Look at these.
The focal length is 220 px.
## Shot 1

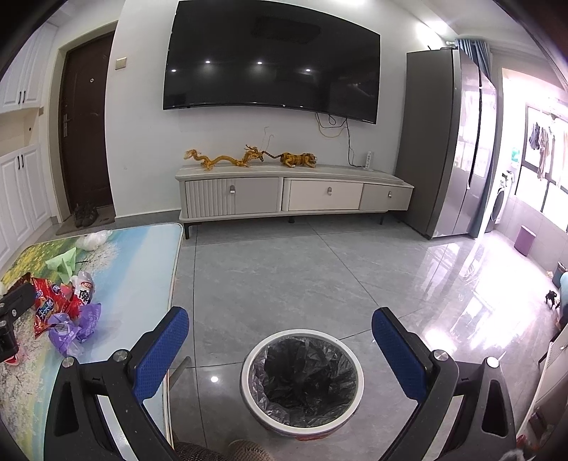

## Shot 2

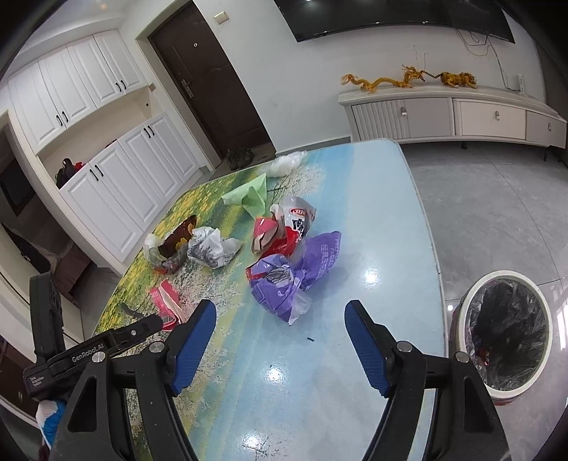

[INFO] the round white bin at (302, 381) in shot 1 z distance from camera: 45 cm.
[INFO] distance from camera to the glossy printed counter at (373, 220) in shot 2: 23 cm.
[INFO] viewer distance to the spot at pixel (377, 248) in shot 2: 20 cm.
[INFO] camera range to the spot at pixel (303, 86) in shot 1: 117 cm.
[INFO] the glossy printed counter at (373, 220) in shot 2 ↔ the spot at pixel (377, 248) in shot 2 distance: 4 cm.
